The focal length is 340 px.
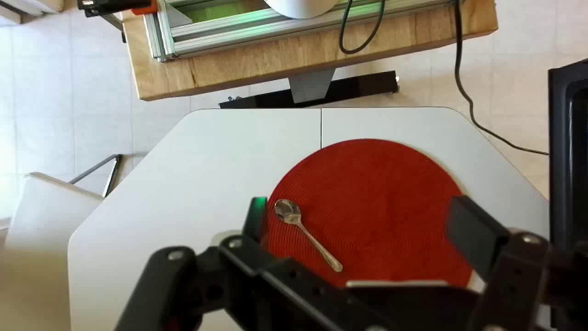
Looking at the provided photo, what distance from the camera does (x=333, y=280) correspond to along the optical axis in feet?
1.921

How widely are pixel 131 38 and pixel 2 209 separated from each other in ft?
4.048

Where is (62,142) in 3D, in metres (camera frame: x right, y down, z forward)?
(-0.927, -0.100, 1.337)

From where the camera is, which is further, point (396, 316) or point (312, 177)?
point (312, 177)

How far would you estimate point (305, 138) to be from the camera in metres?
0.584

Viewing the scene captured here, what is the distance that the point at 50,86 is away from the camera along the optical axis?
1.322 metres

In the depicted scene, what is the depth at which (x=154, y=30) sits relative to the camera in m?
0.570

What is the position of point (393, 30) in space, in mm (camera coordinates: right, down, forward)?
(169, -239, 587)

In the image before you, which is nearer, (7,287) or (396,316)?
(396,316)

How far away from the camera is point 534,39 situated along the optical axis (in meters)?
1.271

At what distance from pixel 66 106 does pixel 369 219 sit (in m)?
1.313

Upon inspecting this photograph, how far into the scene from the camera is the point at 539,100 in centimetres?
128.4

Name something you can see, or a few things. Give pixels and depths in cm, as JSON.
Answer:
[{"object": "white table", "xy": [220, 151], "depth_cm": 59.2}]

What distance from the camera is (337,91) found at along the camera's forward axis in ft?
3.884

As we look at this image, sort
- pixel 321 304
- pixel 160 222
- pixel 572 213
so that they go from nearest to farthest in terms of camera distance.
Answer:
pixel 321 304 → pixel 572 213 → pixel 160 222

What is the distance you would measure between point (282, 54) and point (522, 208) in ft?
1.597

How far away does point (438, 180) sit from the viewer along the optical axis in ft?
1.873

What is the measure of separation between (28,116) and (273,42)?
1261mm
